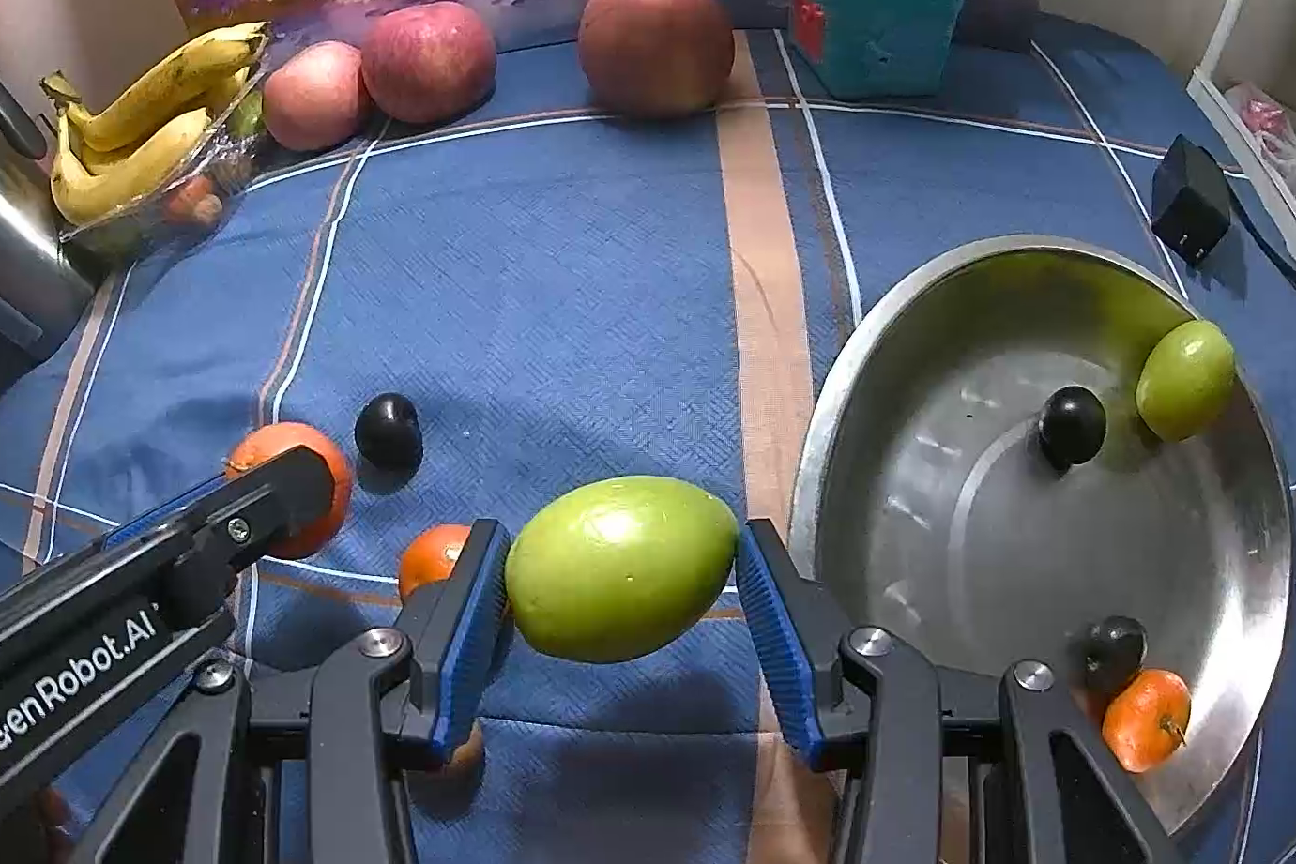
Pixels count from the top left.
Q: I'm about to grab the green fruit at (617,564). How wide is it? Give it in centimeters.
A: Looks like 4.7 cm.
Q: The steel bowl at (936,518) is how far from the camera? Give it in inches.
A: 6.7 in, roughly.
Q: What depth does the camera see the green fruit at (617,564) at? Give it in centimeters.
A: Roughly 10.6 cm.
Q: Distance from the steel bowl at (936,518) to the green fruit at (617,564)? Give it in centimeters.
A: Looks like 12.7 cm.
